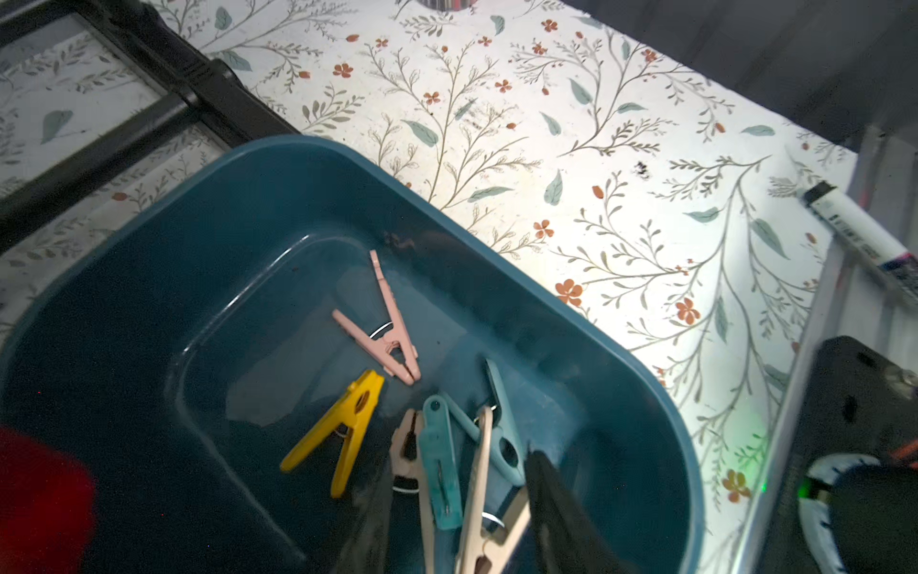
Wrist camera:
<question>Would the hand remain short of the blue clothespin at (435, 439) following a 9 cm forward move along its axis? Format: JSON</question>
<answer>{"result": false}</answer>
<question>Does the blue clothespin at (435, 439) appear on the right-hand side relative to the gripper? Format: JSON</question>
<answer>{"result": false}</answer>
